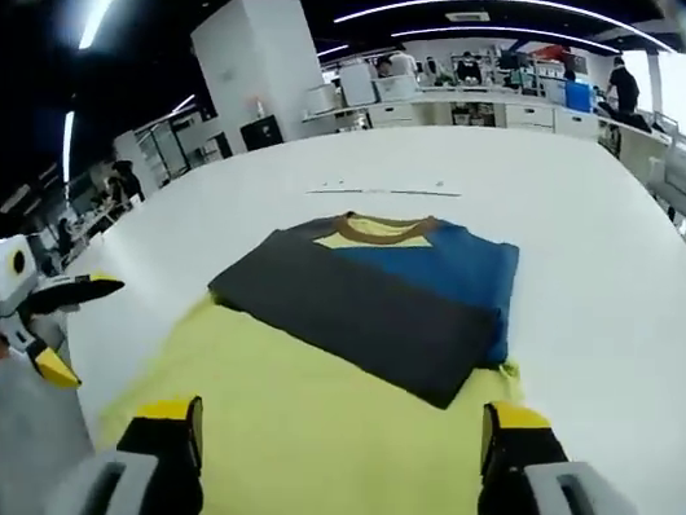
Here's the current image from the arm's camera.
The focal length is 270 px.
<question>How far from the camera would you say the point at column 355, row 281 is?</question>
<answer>28 centimeters</answer>
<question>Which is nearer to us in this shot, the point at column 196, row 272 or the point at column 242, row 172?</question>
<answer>the point at column 196, row 272</answer>
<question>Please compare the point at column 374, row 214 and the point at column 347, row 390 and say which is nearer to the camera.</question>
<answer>the point at column 347, row 390</answer>
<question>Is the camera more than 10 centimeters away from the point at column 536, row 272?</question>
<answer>yes</answer>
